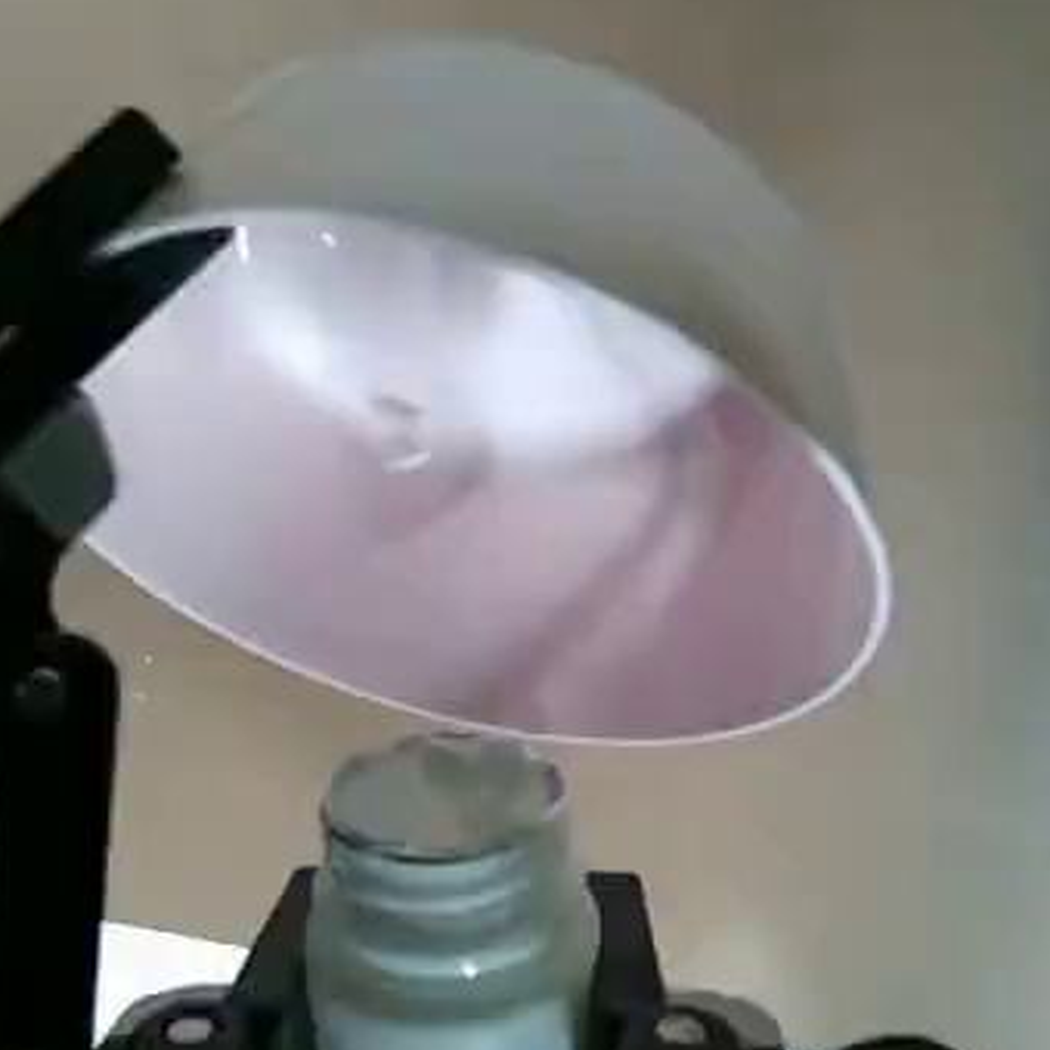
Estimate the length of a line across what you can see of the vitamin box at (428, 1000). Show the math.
True span ≈ 2.7 cm
Opposite edges: (311, 1000), (583, 1000)
Apparent span = 583 − 311 = 272 px
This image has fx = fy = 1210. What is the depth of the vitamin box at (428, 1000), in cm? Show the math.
Depth = focal length × true span / apparent span = 1210 × 2.7 / 272 = 12.0 cm
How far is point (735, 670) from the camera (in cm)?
18.4
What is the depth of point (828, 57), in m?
0.30
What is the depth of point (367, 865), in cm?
11.8
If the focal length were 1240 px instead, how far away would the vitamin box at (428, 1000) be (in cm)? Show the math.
Depth = focal length × true span / apparent span = 1240 × 2.7 / 272 = 12.3 cm
